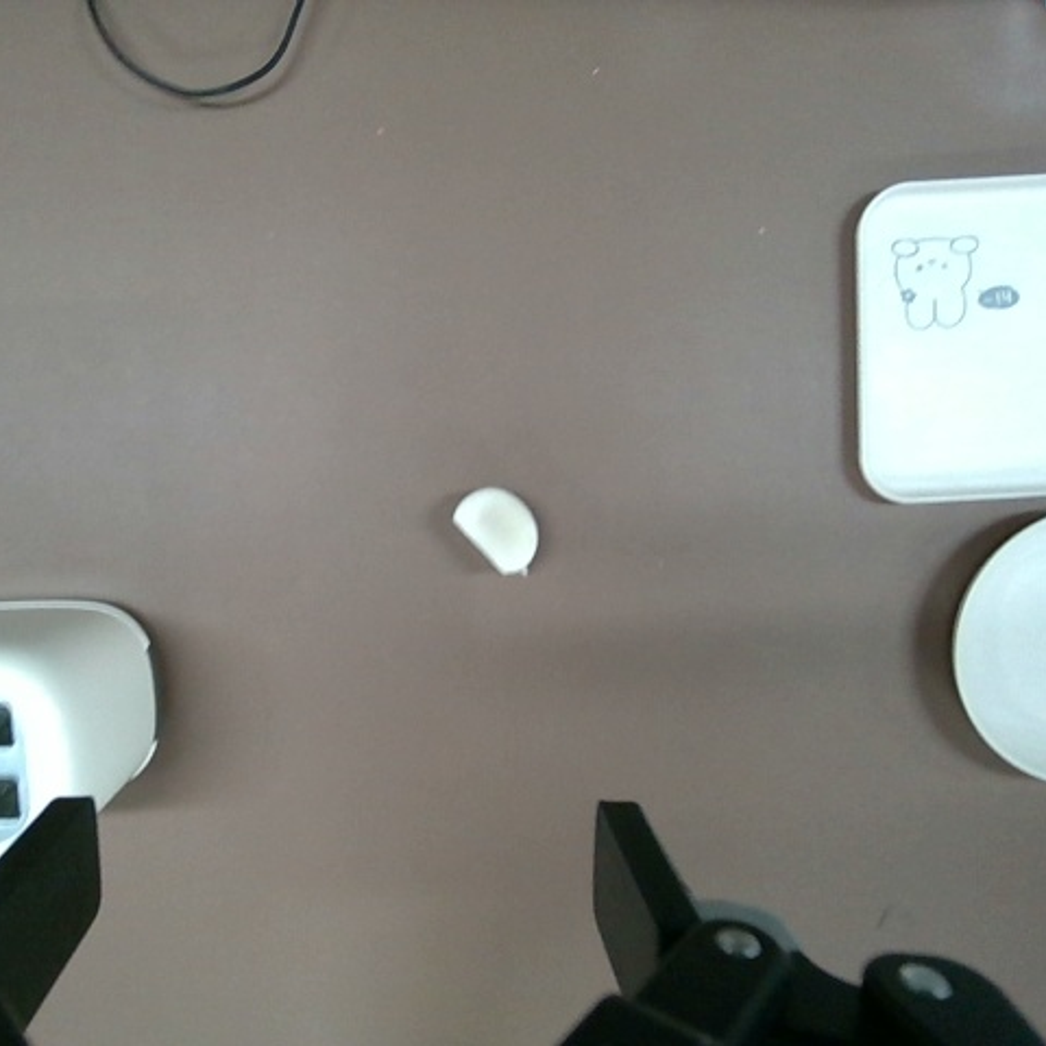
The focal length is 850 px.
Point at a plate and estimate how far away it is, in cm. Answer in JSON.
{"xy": [1025, 615], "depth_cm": 60.3}
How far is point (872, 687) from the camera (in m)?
0.61
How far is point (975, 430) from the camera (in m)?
0.59
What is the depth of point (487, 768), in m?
0.62
